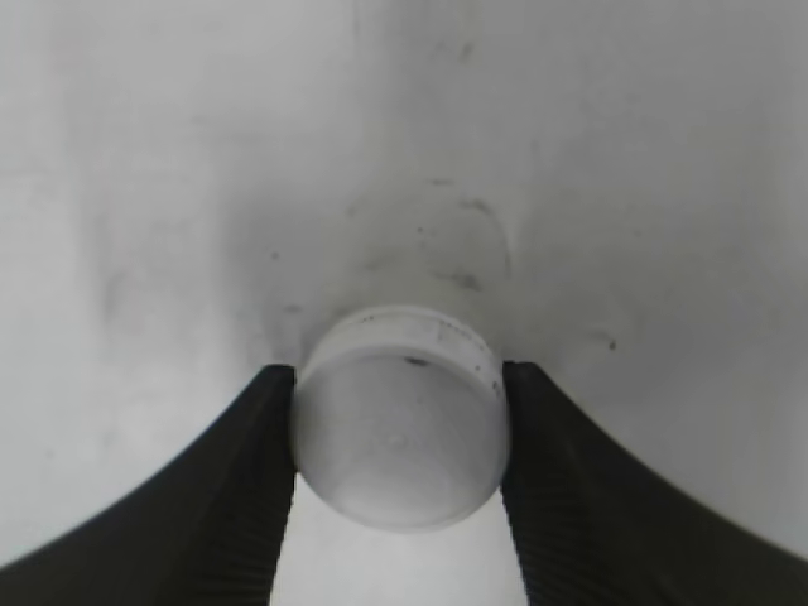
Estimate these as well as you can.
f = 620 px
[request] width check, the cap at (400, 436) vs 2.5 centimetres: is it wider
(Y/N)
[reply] Y
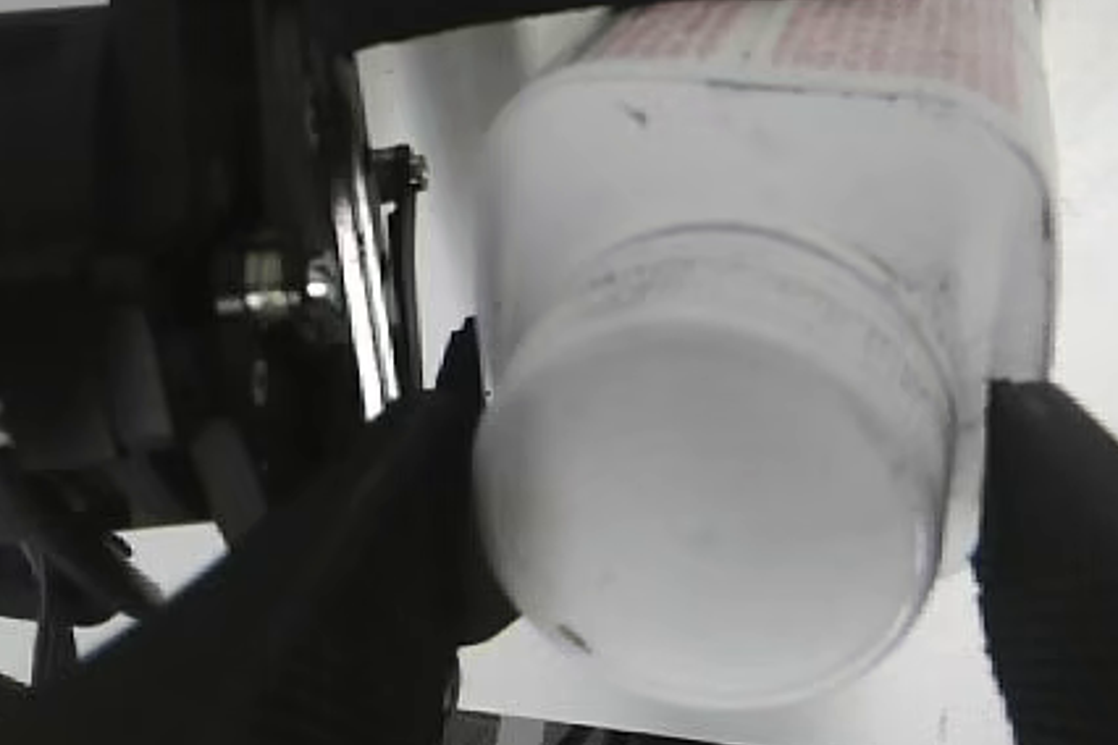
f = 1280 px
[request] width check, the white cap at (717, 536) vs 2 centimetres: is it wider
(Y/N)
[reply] Y
